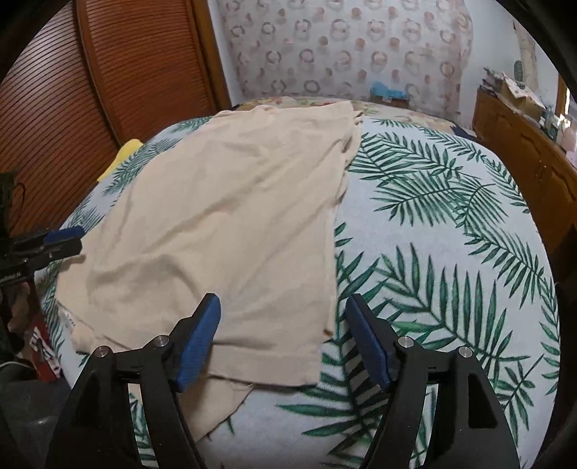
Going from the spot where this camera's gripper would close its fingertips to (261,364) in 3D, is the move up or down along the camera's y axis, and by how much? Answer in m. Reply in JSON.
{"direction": "down", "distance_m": 0.025}

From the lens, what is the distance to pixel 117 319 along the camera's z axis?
11.1 cm

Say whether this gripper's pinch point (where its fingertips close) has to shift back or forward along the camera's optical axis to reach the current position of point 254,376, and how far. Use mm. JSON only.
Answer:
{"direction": "back", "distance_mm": 36}

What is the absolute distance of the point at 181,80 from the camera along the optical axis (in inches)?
34.44

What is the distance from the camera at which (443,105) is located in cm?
124.5

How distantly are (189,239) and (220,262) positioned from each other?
3.3 centimetres

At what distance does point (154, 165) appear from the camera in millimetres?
232

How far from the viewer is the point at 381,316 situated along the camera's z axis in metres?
0.108

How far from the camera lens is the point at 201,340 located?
8.4cm

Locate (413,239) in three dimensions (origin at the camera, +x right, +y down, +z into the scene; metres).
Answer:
(0.091, 0.001, 0.135)

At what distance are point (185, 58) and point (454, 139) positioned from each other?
4.207 ft

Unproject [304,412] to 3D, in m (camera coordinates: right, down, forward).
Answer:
(0.011, 0.082, 0.082)

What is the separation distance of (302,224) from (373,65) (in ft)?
6.391

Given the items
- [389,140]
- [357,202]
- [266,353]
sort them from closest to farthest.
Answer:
[266,353]
[357,202]
[389,140]

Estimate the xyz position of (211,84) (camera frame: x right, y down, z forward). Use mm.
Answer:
(-427, -938, 1075)

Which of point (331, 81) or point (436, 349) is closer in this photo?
point (436, 349)

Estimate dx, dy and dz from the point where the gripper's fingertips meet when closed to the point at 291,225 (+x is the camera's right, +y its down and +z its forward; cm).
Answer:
(0.5, -4.5, 1.9)

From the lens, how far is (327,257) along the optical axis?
0.134 metres

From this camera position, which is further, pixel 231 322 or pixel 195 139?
pixel 195 139

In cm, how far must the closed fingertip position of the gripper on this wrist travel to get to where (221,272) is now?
4.0

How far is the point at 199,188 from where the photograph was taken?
0.182 m

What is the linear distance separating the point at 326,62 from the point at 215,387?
6.821ft

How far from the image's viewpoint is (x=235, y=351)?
10.1cm

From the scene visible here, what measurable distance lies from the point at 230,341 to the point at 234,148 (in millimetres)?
191

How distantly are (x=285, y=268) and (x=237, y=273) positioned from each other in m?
0.028

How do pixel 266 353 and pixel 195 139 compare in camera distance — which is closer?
pixel 266 353

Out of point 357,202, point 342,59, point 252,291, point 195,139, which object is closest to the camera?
point 252,291
